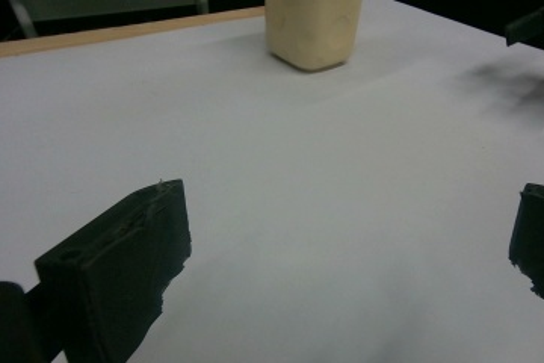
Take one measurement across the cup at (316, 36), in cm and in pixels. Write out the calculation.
Actual size ≈ 9.6 cm
Edge pixels: (266, 36), (354, 36)
Size in pixels = 354 - 266 = 88 px
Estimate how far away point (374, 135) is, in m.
0.282
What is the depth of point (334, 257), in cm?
18.6
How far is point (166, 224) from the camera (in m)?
0.077
